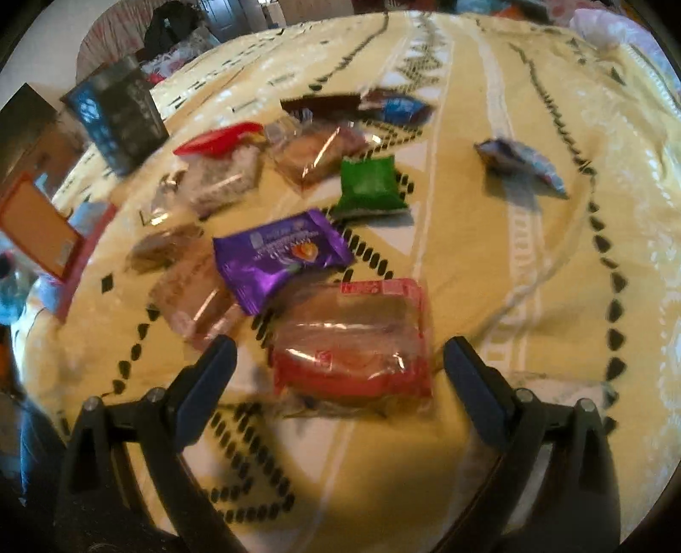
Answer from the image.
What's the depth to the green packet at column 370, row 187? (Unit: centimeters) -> I'd estimate 16.2 cm.
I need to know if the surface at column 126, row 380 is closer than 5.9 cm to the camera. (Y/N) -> N
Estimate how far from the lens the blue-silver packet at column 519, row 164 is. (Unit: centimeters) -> 13.7 cm, roughly.
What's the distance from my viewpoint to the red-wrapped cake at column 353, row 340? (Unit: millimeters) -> 103 mm from the camera.
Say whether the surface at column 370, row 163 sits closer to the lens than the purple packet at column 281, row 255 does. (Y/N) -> N
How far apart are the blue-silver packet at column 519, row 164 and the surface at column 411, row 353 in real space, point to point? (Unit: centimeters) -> Roughly 15.0 cm.
